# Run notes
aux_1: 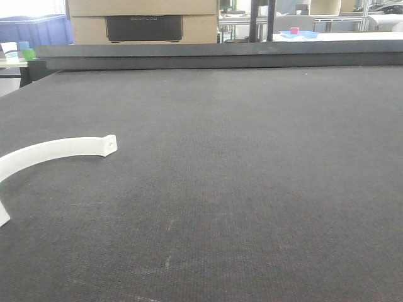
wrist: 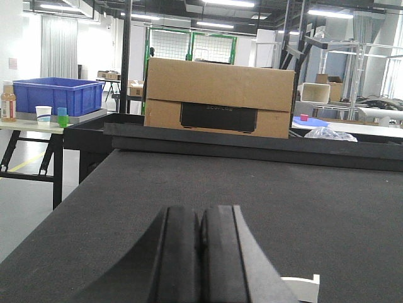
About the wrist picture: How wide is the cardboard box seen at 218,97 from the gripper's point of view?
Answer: 0.21 m.
